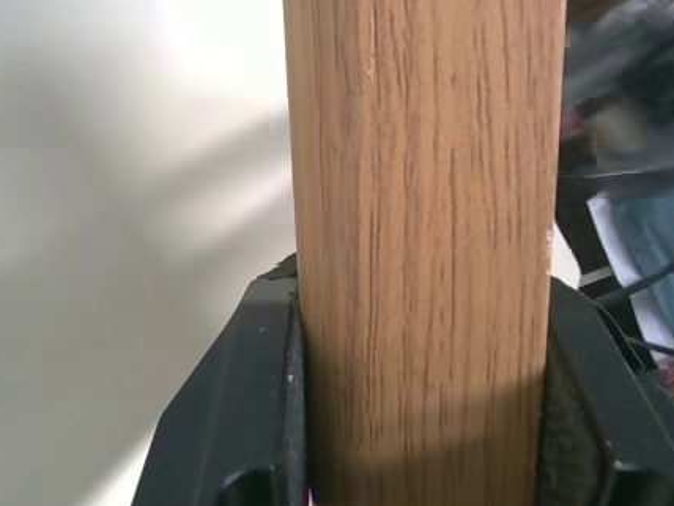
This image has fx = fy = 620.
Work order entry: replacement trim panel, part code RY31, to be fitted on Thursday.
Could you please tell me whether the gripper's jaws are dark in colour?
Yes, the jaws on both sides are dark.

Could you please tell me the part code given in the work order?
RY31

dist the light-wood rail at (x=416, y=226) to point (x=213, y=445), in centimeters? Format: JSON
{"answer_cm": 3.0}

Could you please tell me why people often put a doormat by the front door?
A doormat lets people wipe dirt and moisture off their shoes before they come inside.

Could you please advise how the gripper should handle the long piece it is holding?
Keep a firm, even grip on its two sides and move it slowly so that it doesn't twist or knock into anything.

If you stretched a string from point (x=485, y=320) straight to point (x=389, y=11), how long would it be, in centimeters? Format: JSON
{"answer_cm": 3.3}

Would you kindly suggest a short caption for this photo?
Wood-grained piece between dark gripper jaws

